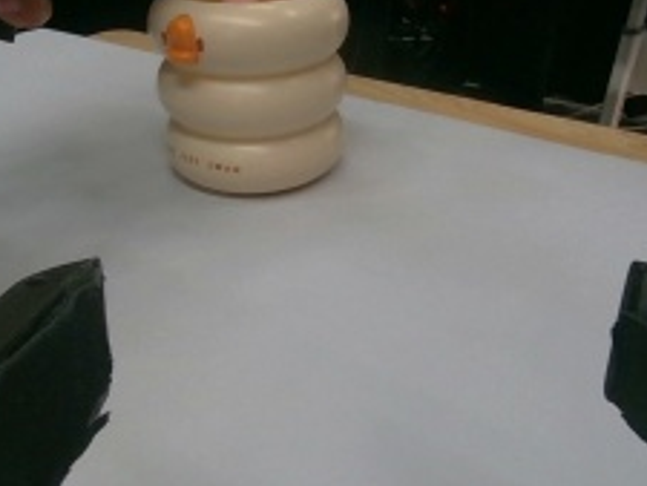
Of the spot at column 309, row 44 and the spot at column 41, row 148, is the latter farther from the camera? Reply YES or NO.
YES

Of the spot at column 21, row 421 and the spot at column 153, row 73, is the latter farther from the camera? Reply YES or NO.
YES

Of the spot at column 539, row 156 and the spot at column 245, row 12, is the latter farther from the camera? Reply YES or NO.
NO

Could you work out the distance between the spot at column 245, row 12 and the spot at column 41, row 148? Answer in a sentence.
I'd say 18.3 centimetres.

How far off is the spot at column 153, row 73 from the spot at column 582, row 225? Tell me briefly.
Roughly 36.1 centimetres in a straight line.

